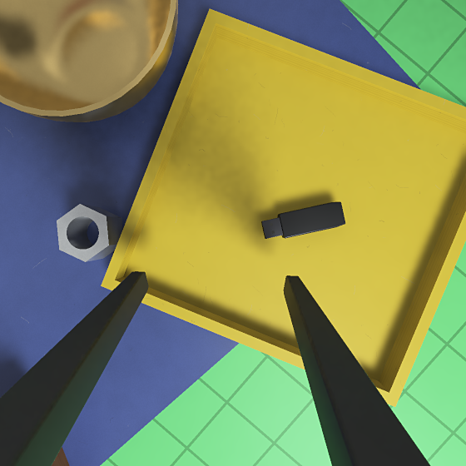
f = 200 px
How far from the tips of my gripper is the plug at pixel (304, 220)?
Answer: 2.7 in.
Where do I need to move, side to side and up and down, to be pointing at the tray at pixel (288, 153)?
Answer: Right: 1.8 in and up: 2.4 in.
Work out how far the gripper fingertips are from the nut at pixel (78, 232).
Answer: 4.0 in.
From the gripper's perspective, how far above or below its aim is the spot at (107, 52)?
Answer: Up: 4.9 in.
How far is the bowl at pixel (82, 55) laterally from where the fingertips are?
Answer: Left: 3.8 in.
